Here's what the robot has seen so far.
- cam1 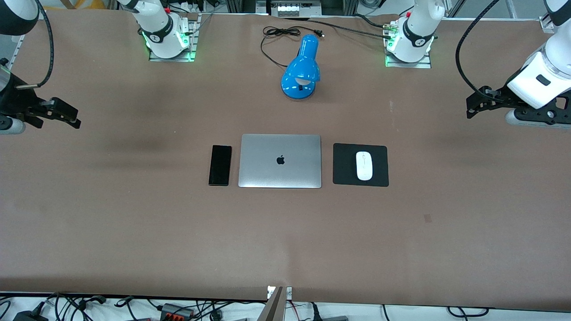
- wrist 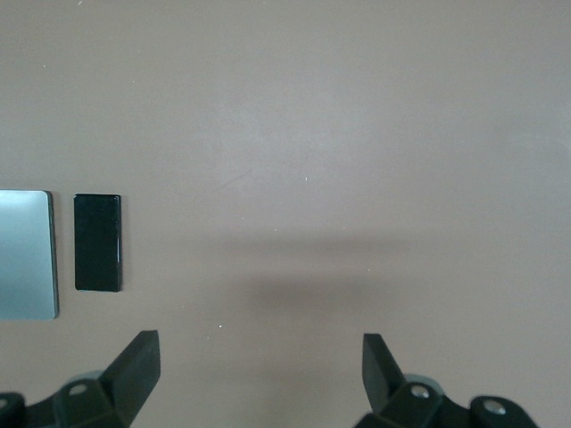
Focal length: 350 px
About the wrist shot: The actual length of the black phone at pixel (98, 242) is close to 155 mm.
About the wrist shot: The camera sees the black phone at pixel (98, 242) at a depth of 546 mm.
